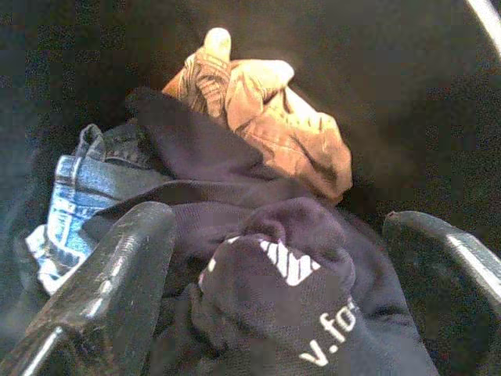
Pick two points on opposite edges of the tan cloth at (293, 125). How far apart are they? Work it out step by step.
Real size: about 16.3 cm
Endpoints: (192, 55), (350, 165)
Size in pixels = sqrt((350 - 192)^2 + (165 - 55)^2) = 193 px
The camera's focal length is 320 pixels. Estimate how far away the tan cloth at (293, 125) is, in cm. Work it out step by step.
Distance from the camera = focal length * real size / size in pixels = 320 * 16.3 / 193 = 27.0 cm
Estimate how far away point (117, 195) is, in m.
0.268
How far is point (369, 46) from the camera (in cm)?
22.1
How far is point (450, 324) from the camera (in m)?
0.071
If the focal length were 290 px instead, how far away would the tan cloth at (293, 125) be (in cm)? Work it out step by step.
Distance from the camera = focal length * real size / size in pixels = 290 * 16.3 / 193 = 24.5 cm
